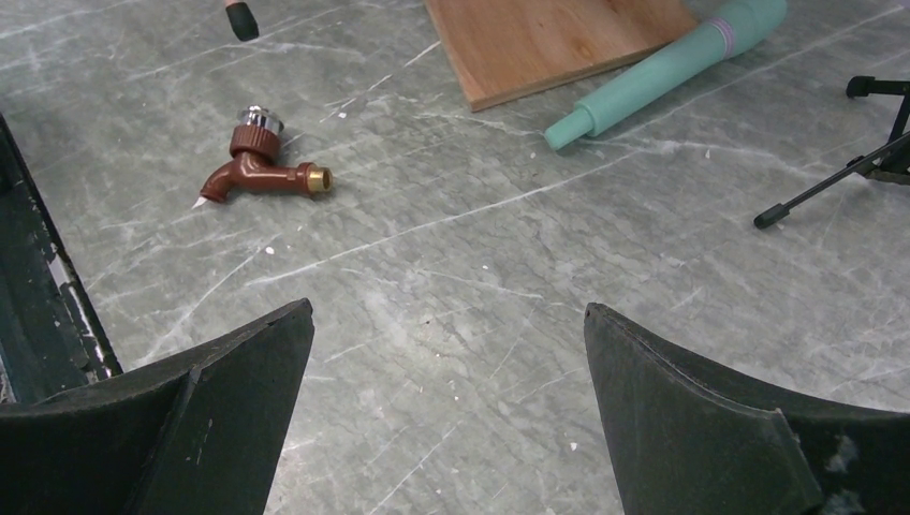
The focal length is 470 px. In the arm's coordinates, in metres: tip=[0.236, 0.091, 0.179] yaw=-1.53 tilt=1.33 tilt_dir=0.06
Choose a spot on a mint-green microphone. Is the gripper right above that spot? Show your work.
Mint-green microphone: at (596, 112)
Spot straight below the gripper: (480, 401)
Gap right in the image ~ 0.097 m
Gap up in the image ~ 0.215 m
Image right, in the arm's axes = (cos(yaw), sin(yaw)) = (cos(-1.53), sin(-1.53)) = (0.041, -0.999)
Image up, in the arm's axes = (-sin(yaw), cos(yaw)) = (0.999, 0.041)
Move = gap right * image right + gap up * image up = 0.097 * (0.041, -0.999) + 0.215 * (0.999, 0.041) = (0.219, -0.088) m
Goal = tip + move = (0.236, 0.091) + (0.219, -0.088) = (0.455, 0.003) m
Length of the move = sqrt(0.219**2 + (-0.088)**2) = 0.236 m
Lined up (within 0.02 m)? 0.236 >= 0.02, so no
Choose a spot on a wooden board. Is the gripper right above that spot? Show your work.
Wooden board: at (526, 45)
Spot straight below the gripper: (480, 401)
Gap right in the image ~ 0.048 m
Gap up in the image ~ 0.312 m
Image right, in the arm's axes = (cos(yaw), sin(yaw)) = (cos(-1.53), sin(-1.53)) = (0.041, -0.999)
Image up, in the arm's axes = (-sin(yaw), cos(yaw)) = (0.999, 0.041)
Move = gap right * image right + gap up * image up = 0.048 * (0.041, -0.999) + 0.312 * (0.999, 0.041) = (0.314, -0.035) m
Goal = tip + move = (0.236, 0.091) + (0.314, -0.035) = (0.550, 0.056) m
Length of the move = sqrt(0.314**2 + (-0.035)**2) = 0.316 m
Lined up (within 0.02 m)? 0.316 >= 0.02, so no
